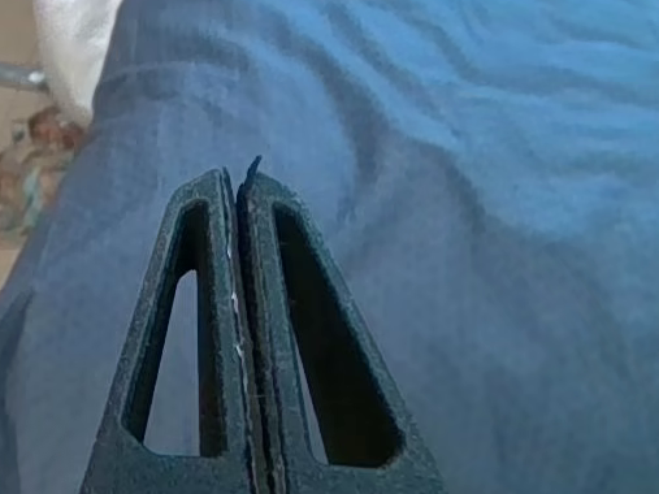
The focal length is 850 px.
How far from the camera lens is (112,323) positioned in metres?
0.362

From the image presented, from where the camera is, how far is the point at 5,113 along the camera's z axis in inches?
51.32

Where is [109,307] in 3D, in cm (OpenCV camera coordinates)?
(-9.6, 2.7, 36.2)

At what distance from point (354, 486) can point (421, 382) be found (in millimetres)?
295

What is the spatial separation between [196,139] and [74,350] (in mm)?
117

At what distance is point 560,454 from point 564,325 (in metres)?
0.056

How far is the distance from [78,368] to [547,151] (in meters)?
0.248

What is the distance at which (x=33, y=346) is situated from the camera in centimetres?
37.2

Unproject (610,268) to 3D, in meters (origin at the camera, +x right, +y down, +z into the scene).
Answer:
(0.118, 0.009, 0.396)

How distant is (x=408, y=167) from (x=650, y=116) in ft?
0.480

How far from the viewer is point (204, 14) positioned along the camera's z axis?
48.4 cm

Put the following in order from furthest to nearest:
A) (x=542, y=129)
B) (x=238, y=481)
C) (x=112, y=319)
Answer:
(x=542, y=129), (x=112, y=319), (x=238, y=481)

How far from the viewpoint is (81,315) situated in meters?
0.364

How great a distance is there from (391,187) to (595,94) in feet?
0.487

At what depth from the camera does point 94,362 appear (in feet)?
1.198

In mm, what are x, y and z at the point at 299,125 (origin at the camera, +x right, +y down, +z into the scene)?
(-16, -60, 420)

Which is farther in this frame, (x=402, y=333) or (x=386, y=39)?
(x=386, y=39)

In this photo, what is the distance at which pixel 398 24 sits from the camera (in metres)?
0.498

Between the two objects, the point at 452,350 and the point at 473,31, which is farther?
the point at 473,31

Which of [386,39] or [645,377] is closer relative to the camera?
[645,377]

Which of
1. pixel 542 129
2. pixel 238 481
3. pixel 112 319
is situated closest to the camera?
pixel 238 481

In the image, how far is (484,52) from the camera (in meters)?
0.491

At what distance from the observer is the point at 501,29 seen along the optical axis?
51.5 cm
